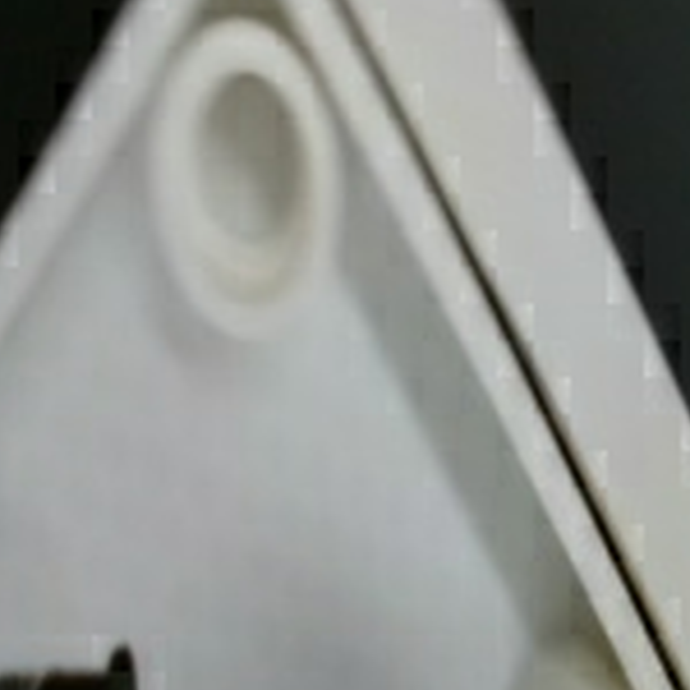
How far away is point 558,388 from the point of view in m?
0.15

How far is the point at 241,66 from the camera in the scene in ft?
0.45

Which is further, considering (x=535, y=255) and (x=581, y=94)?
(x=581, y=94)

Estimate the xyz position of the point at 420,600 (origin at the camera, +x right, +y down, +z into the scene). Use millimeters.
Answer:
(19, 36, 183)

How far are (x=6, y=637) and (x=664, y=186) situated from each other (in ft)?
0.55

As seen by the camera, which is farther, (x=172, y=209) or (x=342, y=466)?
(x=342, y=466)

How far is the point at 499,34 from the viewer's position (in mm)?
139

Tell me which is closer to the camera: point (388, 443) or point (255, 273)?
point (255, 273)

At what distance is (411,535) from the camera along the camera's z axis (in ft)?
0.59

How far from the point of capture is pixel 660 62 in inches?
6.79

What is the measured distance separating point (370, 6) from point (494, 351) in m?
0.05

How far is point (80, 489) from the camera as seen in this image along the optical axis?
6.72 inches

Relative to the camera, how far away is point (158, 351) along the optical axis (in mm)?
168

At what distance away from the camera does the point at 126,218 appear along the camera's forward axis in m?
0.16

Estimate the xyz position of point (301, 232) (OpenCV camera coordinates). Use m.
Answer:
(-0.009, -0.013, 0.147)

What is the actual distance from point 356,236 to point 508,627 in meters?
0.07

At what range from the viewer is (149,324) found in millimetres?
167

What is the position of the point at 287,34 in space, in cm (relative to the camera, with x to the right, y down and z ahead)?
(-1.1, -3.5, 14.5)

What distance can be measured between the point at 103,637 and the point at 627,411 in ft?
0.41

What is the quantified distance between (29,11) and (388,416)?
9.2cm

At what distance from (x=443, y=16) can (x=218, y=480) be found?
0.08 meters
